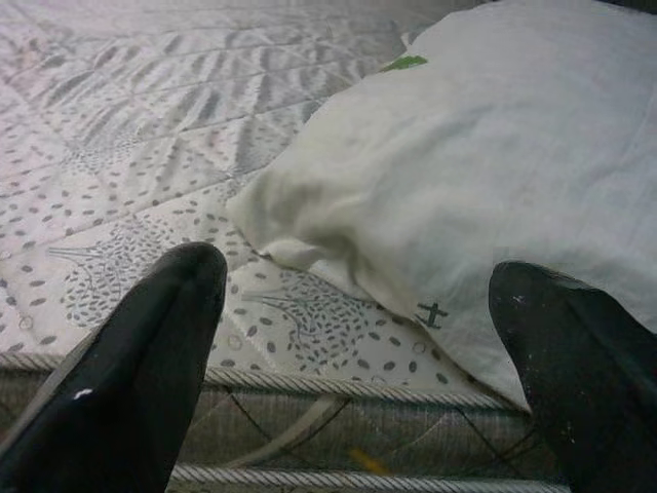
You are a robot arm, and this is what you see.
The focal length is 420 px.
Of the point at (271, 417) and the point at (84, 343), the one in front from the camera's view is the point at (84, 343).
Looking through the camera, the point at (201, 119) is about 47.8 cm away.
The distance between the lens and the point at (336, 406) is 26.2 cm.
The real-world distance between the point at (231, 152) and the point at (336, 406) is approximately 28.7 cm.
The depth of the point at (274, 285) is 31.5 cm.
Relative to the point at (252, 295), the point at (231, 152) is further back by 13.3 cm.
